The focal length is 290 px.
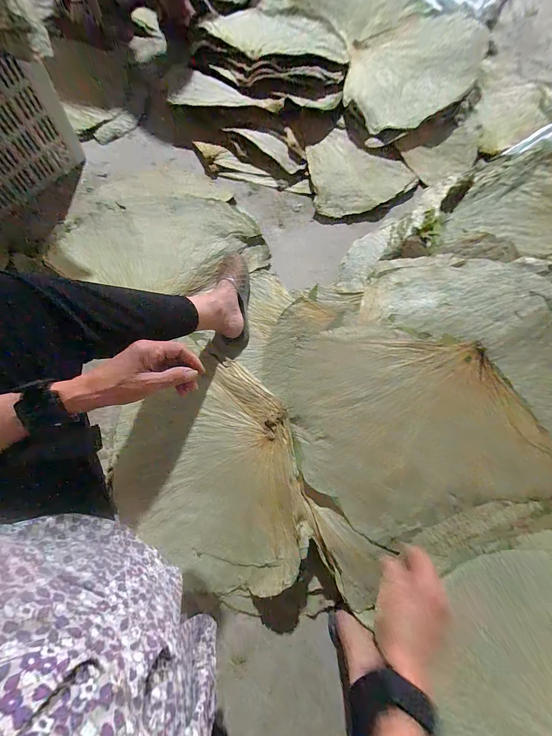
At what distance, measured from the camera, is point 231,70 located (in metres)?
0.853

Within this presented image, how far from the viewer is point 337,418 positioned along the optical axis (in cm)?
51.8

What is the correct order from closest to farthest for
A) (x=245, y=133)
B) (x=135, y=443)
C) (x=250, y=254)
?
(x=135, y=443) → (x=250, y=254) → (x=245, y=133)

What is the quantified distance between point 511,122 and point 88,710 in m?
1.446

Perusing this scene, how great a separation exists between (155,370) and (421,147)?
103.6 cm

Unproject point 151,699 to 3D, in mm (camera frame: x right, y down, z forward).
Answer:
(-101, 268, 223)

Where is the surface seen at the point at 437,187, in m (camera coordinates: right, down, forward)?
(0.404, -0.449, 0.735)

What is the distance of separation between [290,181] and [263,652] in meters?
1.115

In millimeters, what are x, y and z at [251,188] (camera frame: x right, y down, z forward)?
(-71, -516, 840)

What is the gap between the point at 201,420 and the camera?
24.18 inches

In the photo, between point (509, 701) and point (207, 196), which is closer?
point (509, 701)

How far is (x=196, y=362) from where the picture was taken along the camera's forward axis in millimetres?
353

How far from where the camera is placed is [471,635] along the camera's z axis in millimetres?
411

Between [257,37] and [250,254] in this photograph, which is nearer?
[250,254]

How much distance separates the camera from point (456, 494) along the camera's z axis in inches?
17.56

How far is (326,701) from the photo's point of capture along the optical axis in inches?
19.05

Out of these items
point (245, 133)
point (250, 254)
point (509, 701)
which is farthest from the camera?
point (245, 133)

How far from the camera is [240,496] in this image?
557 mm

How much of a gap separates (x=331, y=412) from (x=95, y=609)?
1.322ft

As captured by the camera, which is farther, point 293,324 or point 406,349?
point 293,324

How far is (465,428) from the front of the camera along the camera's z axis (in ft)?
1.482

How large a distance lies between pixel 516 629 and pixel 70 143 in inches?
55.27

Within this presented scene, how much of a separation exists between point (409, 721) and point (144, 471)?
550mm
